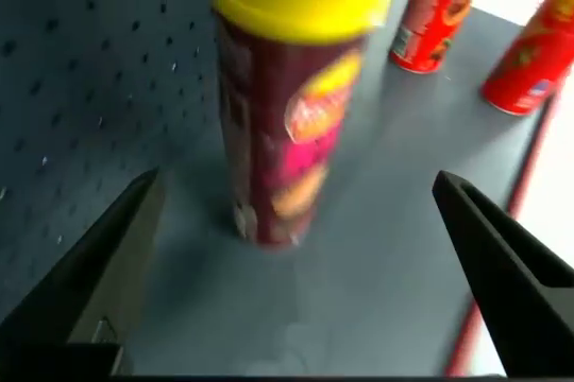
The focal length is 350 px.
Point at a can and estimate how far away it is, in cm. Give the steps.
Position in the image: (433, 17)
Edges: (401, 20), (452, 40)
Apparent size = sqrt((452 - 401)**2 + (40 - 20)**2) = 55 px
Real size ~ 6.1 cm
Distance = focal length * real size / apparent size = 350 * 6.1 / 55 = 38.8 cm
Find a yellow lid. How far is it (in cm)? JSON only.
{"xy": [305, 21], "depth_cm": 12.4}
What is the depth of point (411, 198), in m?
0.33
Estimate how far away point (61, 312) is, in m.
0.07
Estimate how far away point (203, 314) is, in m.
0.27
